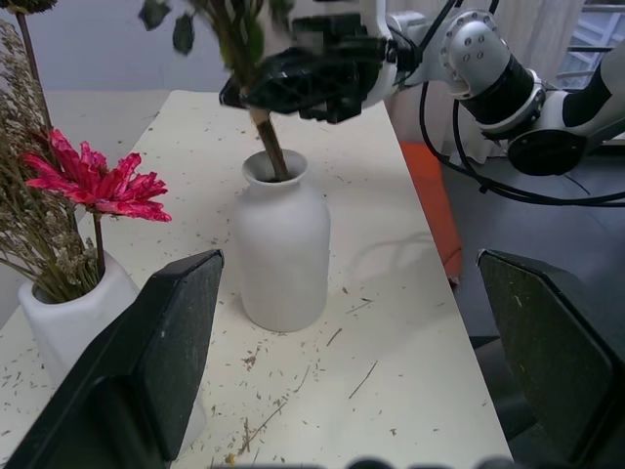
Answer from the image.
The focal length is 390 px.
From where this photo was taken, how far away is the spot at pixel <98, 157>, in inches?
6.1

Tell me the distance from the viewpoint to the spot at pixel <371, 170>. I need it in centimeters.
52.4

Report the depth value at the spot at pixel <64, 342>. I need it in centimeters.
16.7

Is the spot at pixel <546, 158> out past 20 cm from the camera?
Yep

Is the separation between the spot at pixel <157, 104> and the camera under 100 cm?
Yep

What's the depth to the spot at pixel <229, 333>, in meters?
0.316

